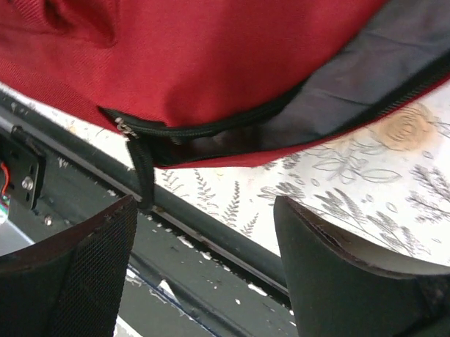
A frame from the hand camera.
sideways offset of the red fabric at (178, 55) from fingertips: Left by 1.3 centimetres.
